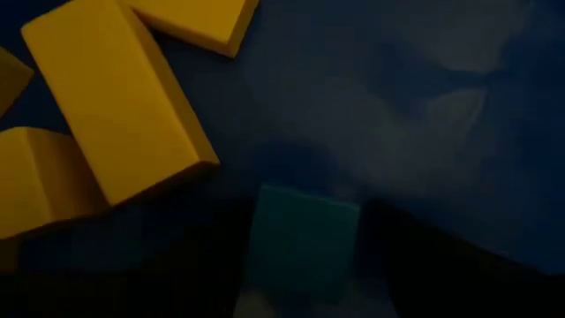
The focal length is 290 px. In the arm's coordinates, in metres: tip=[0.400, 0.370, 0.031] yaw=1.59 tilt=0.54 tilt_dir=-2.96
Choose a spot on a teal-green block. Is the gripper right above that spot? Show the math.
Teal-green block: at (304, 234)
Spot straight below the gripper: (311, 211)
Gap right in the image ~ -0.002 m
Gap up in the image ~ -0.007 m
Image right, in the arm's axes = (cos(yaw), sin(yaw)) = (cos(1.59), sin(1.59)) = (-0.019, 1.000)
Image up, in the arm's axes = (-sin(yaw), cos(yaw)) = (-1.000, -0.019)
Move = gap right * image right + gap up * image up = -0.002 * (-0.019, 1.000) + (-0.007) * (-1.000, -0.019) = (0.007, -0.002) m
Target = tip + move = (0.400, 0.370) + (0.007, -0.002) = (0.407, 0.368) m
Length of the move = sqrt(0.007**2 + (-0.002)**2) = 0.007 m
Lined up (within 0.02 m)? 0.007 < 0.02, so yes
